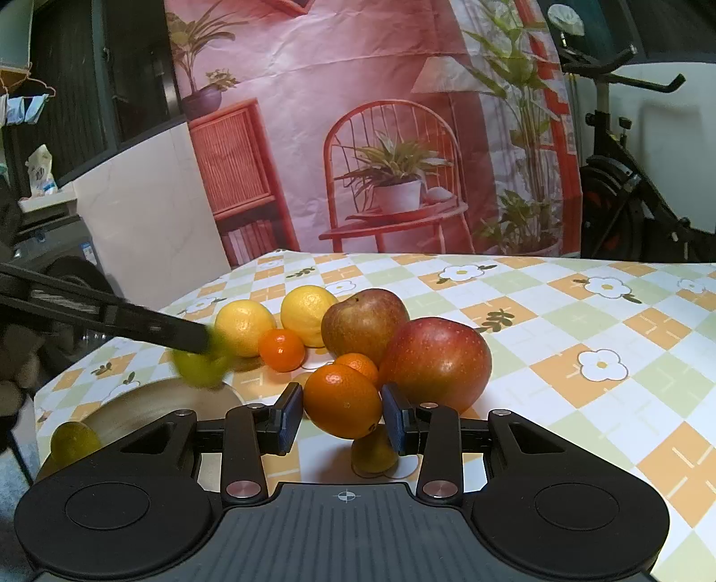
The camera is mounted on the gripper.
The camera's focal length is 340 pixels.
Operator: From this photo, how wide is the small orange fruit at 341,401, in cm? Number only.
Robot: 3.7
